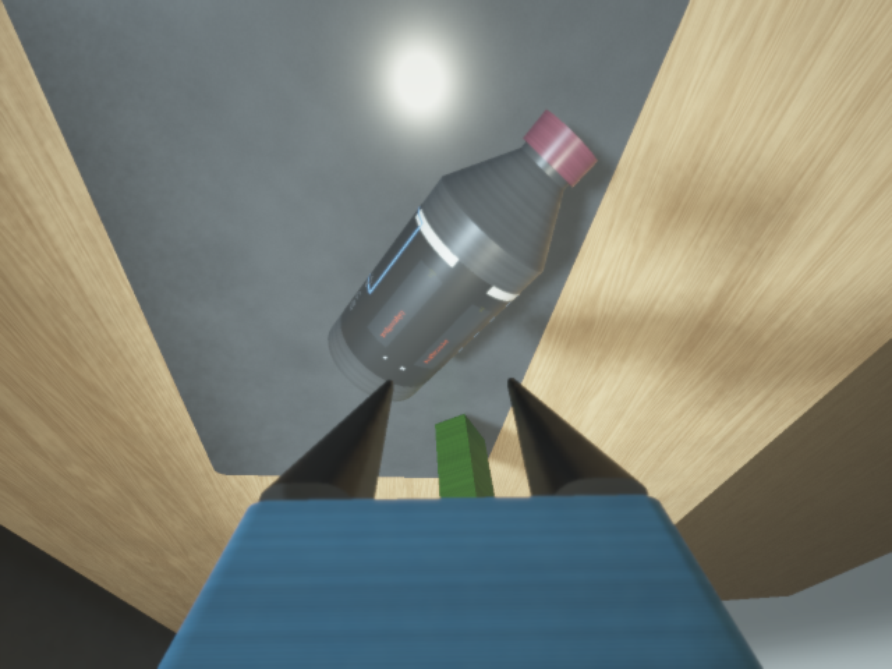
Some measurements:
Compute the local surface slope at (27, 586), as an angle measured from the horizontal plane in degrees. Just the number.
90
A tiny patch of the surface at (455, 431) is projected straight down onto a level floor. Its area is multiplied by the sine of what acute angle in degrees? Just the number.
0
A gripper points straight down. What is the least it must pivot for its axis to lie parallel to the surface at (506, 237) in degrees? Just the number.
56
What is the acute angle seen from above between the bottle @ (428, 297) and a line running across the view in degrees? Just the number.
52
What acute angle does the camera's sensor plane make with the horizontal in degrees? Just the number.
40
